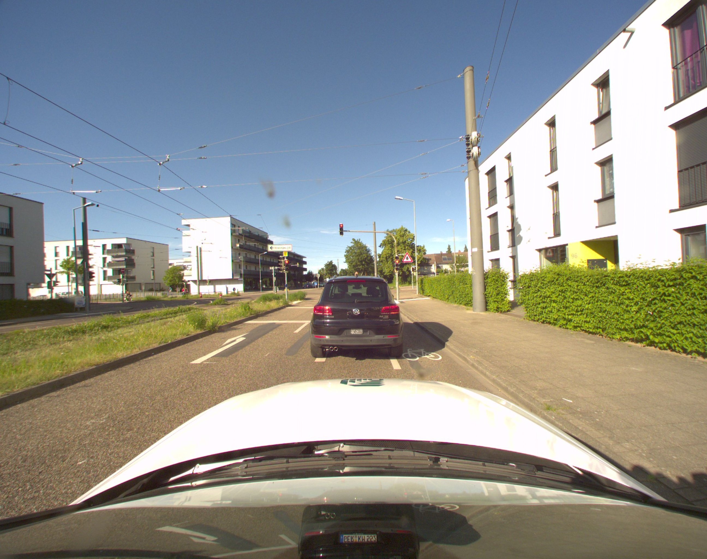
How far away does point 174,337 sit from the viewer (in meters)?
6.87

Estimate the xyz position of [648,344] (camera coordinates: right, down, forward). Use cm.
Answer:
(556, 126, 507)

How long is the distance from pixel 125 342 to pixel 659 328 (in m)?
11.2

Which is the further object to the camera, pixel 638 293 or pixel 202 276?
pixel 202 276

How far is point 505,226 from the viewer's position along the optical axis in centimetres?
1551

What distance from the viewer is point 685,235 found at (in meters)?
7.23

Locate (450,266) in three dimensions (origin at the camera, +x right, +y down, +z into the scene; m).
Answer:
(21.43, -2.66, 61.52)

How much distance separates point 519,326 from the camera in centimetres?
732

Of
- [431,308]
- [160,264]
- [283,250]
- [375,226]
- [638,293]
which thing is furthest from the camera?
[160,264]

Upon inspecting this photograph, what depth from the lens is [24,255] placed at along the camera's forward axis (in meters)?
20.8

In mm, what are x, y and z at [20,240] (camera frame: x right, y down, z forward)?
(-26264, -2869, 20569)

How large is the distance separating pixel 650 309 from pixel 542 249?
30.2 ft

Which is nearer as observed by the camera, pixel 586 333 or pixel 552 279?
pixel 586 333

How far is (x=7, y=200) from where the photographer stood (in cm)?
1991

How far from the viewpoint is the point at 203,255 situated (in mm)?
56997

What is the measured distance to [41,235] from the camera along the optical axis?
72.1 ft

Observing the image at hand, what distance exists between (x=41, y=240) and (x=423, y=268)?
216ft

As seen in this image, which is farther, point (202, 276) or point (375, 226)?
point (202, 276)

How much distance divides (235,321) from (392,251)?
44519 mm

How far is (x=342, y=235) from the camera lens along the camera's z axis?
64.1 feet

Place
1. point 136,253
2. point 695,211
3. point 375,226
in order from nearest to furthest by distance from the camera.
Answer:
point 695,211, point 375,226, point 136,253

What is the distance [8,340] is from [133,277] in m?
65.4

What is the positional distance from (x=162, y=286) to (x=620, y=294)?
85067 millimetres
